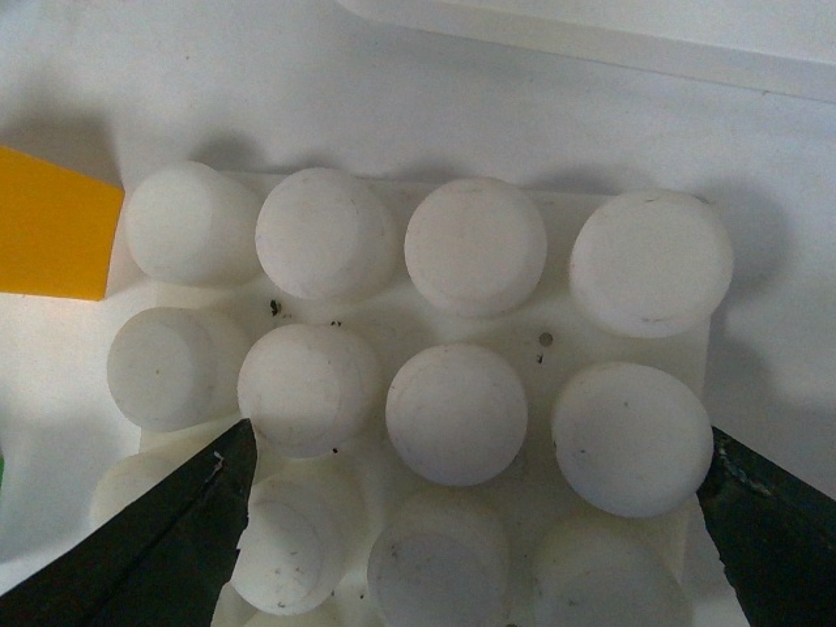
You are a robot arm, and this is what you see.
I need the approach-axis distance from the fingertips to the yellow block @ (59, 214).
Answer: 4.1 cm
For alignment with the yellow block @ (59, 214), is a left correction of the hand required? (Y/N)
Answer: Y
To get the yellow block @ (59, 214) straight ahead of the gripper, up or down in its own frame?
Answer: up
